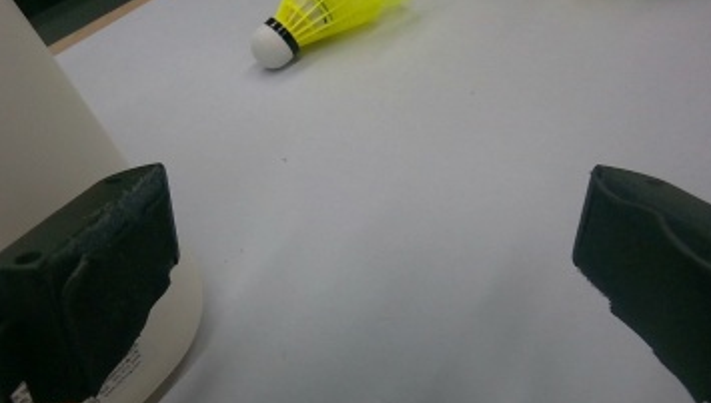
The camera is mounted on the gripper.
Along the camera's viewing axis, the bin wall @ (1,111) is 3.8 in out.
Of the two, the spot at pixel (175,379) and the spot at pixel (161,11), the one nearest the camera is the spot at pixel (175,379).
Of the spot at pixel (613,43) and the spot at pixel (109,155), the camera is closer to the spot at pixel (109,155).
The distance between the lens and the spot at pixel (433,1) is 12.0 in.
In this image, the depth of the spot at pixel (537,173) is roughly 7.0 in.
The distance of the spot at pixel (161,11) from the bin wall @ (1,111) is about 13.8 in.
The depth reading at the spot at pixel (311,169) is 8.1 in.
